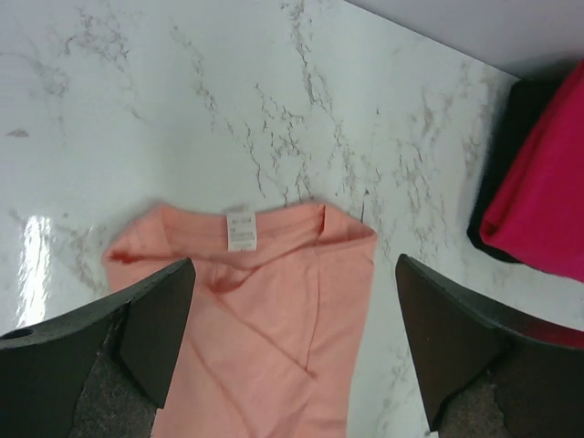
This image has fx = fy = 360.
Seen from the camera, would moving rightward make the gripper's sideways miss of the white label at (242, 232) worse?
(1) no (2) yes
(2)

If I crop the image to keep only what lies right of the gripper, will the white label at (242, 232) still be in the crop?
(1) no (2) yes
(1)

